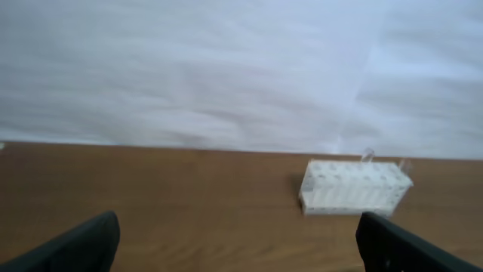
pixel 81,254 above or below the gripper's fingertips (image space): below
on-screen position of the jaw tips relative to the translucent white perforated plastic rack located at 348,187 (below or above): below
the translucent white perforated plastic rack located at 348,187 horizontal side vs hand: right
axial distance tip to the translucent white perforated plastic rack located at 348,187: 0.287 metres
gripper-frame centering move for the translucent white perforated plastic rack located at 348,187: right by 0.193 metres, down by 0.202 metres
